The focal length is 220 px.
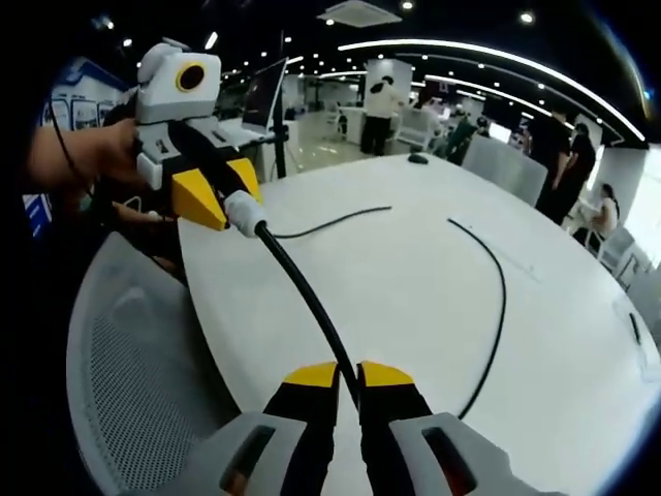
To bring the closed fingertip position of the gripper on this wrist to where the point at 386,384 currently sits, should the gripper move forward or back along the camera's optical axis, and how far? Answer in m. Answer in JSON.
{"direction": "back", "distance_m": 0.048}

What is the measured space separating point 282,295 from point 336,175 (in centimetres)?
49.3

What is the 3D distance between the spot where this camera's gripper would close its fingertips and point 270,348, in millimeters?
161

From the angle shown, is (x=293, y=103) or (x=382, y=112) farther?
(x=293, y=103)

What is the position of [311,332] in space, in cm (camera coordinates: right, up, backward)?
(-3.7, -9.7, -27.1)

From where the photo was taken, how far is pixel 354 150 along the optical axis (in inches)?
146.53

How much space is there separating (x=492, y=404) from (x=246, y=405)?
1.000ft

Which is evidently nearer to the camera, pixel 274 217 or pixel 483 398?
pixel 483 398

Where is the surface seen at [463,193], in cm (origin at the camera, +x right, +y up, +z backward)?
(43.5, 22.6, -66.4)

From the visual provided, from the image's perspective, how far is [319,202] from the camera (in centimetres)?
53.0

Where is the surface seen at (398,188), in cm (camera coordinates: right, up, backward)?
(17.6, 21.0, -62.6)

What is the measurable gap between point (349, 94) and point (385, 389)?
624.6 centimetres

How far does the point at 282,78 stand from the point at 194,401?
704 millimetres

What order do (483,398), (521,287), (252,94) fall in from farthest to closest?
(252,94)
(521,287)
(483,398)

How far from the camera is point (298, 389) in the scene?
0.074 meters

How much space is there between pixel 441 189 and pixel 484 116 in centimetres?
362.0

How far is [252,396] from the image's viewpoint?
0.649 feet

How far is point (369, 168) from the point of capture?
2.444 ft

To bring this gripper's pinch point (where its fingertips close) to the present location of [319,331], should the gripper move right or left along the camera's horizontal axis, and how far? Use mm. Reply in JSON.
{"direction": "left", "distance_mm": 31}

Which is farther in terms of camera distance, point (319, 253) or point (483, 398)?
point (319, 253)

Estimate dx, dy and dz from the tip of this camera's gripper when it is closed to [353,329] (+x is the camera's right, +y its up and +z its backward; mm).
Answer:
(14, -33, -153)

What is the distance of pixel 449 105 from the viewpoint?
2.736 m

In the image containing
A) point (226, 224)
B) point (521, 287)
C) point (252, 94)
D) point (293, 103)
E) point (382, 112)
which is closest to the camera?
point (226, 224)

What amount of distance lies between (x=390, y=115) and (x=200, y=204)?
3688 millimetres

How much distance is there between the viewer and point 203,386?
0.649 ft

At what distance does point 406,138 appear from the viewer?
275.3 centimetres

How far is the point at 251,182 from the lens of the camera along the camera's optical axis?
0.129 m
